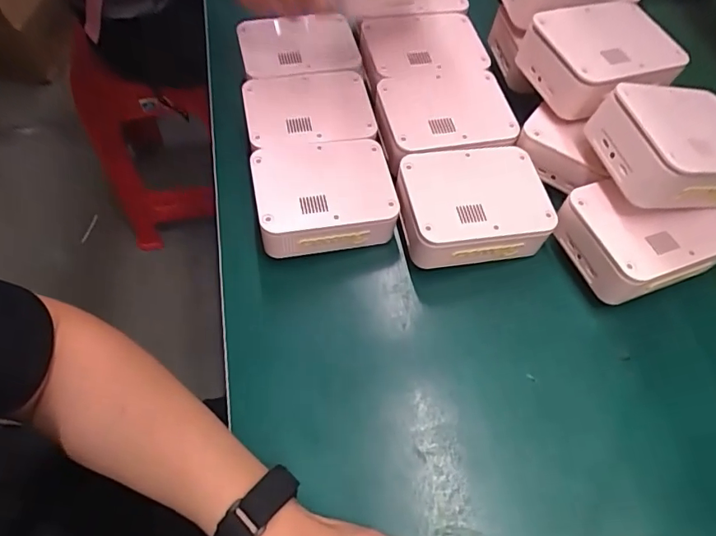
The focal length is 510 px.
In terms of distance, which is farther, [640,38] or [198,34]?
[198,34]

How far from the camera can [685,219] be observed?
432mm

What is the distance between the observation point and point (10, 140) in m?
1.57

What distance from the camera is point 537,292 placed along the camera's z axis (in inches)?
18.32

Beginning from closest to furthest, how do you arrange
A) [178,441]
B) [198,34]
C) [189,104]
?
[178,441], [198,34], [189,104]

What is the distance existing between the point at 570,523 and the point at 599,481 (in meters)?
0.04

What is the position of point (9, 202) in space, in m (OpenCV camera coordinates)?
(-1.108, -0.208, 1.621)

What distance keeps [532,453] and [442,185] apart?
25.1 centimetres

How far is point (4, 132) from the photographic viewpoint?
5.132 feet

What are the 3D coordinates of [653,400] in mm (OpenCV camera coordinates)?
(245, 111, 424)

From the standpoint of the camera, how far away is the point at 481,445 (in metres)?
0.41

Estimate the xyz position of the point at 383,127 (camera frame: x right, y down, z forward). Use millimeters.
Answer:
(25, -138, 502)

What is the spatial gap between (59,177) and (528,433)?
64.60 inches

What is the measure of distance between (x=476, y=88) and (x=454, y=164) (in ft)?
0.38

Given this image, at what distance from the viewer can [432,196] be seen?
50.0cm

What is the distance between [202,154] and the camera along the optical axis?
4.306ft

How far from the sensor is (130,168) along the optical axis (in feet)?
3.77

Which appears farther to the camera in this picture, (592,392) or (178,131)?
(178,131)

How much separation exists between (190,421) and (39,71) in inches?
61.00

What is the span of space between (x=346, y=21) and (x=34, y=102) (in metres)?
1.38

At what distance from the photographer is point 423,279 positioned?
475 millimetres

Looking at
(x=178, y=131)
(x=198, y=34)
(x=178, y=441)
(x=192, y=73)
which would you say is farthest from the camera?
(x=178, y=131)

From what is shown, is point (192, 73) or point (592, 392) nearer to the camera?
point (592, 392)
